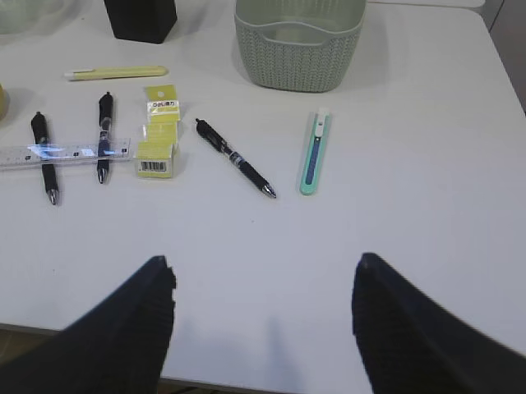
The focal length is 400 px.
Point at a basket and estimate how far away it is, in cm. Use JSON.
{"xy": [300, 42], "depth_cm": 45.2}
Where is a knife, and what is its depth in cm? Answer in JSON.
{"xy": [312, 151], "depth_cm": 44.4}
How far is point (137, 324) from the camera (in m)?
0.09
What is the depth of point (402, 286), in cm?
9.5
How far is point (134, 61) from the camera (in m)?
0.56
